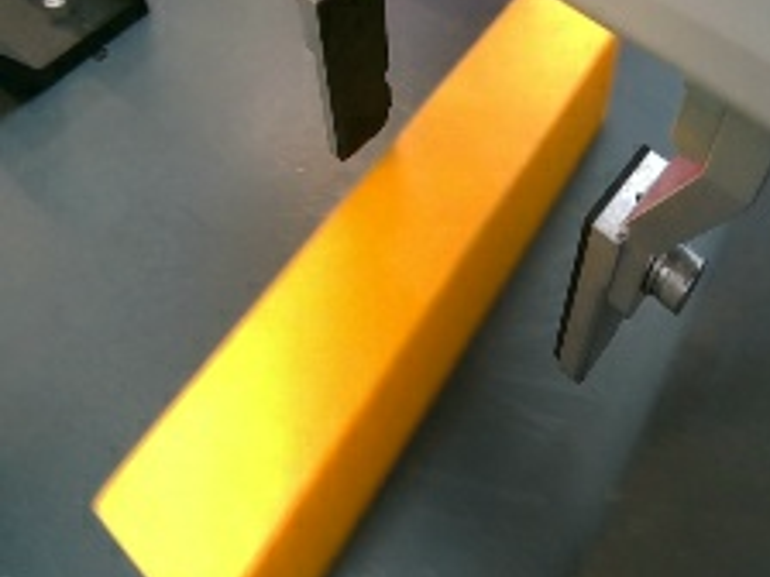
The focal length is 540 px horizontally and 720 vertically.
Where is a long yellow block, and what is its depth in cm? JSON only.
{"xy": [242, 496], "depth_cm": 11.6}
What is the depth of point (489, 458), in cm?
15.9
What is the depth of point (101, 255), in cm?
19.7
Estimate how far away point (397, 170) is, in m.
0.160
